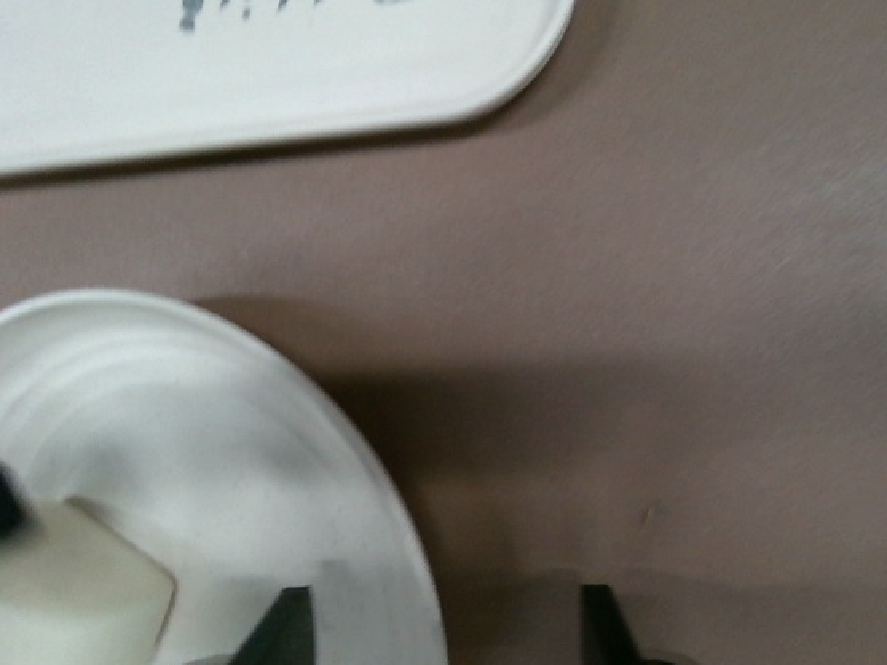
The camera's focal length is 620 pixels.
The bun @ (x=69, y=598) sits 10.2 centimetres from the gripper's fingertips.
